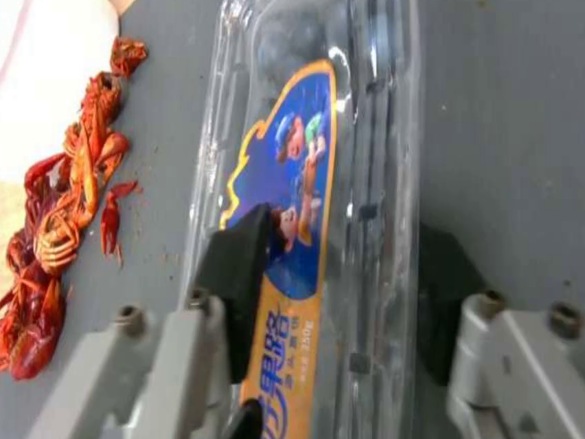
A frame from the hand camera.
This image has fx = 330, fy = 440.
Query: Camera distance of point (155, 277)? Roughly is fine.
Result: 232 millimeters.
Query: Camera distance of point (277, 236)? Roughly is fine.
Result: 127 millimeters.
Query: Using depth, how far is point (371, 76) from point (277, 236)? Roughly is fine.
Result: 61 millimeters.
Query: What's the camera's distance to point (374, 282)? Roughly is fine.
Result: 116 millimeters.
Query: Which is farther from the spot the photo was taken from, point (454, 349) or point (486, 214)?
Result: Point (486, 214).
